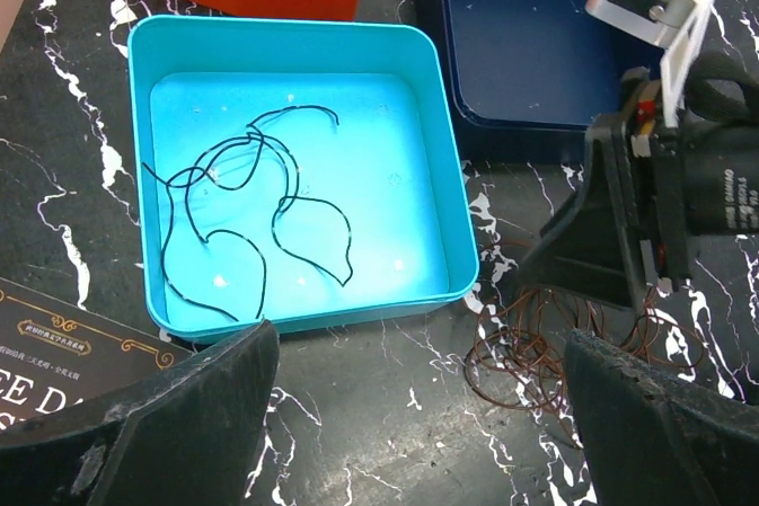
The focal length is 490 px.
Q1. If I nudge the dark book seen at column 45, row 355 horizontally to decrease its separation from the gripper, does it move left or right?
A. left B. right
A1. B. right

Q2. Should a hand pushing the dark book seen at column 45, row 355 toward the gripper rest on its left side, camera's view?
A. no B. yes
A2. B. yes

